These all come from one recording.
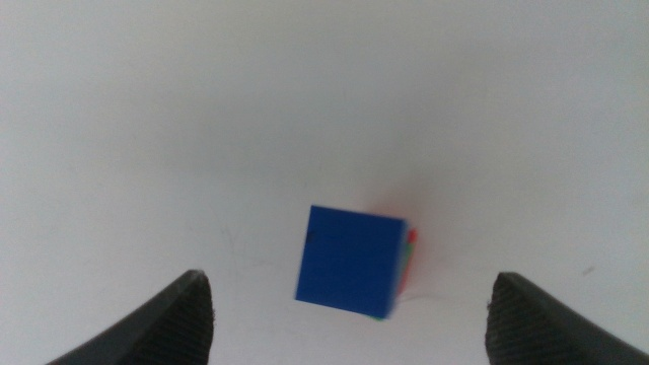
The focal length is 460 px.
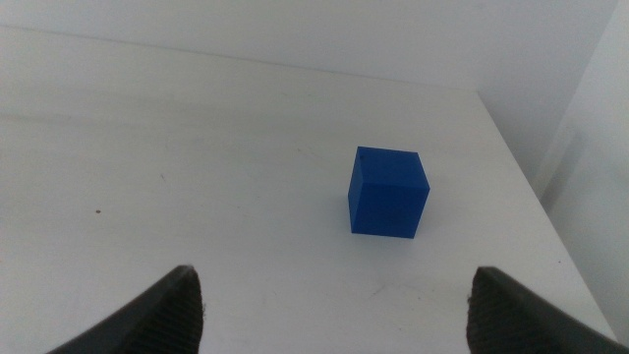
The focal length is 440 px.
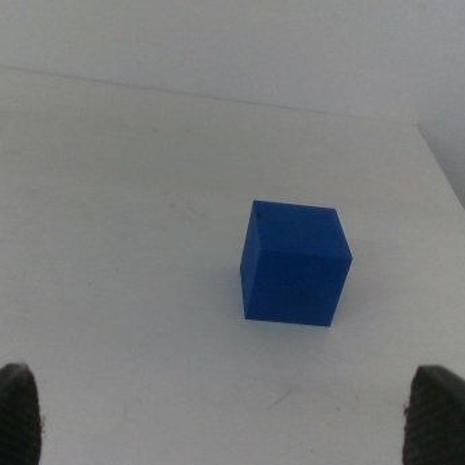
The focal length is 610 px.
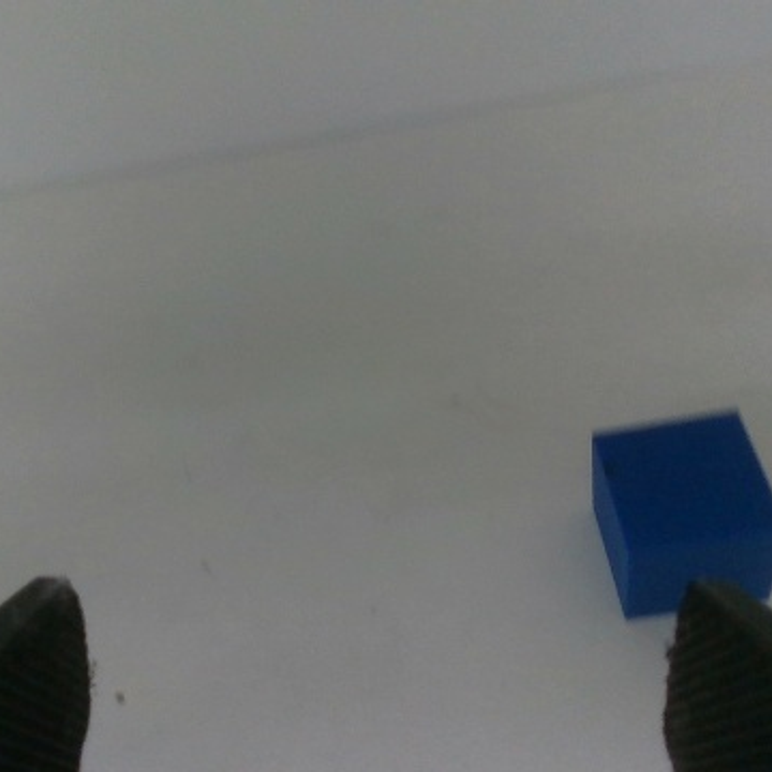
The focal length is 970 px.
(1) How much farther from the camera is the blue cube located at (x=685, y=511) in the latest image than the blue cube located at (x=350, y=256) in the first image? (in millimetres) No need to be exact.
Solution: 83 mm.
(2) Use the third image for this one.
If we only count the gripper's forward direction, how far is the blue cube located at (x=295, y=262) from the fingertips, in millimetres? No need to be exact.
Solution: 207 mm.
